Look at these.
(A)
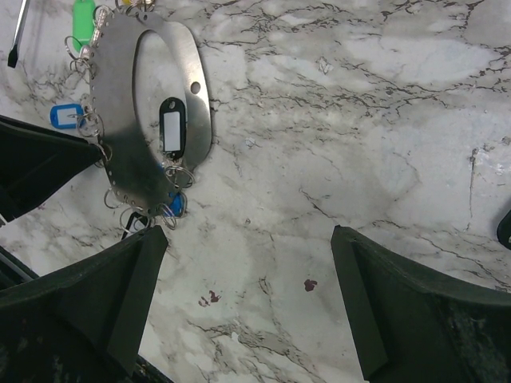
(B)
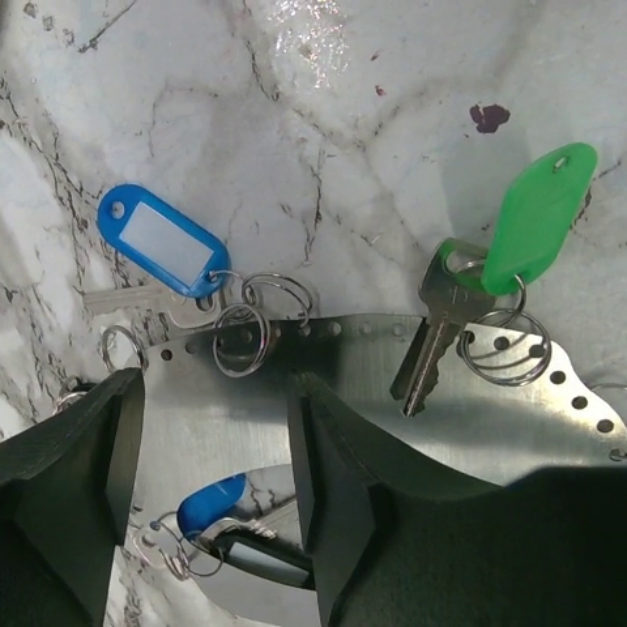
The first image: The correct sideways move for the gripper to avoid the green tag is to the right.
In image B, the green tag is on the right.
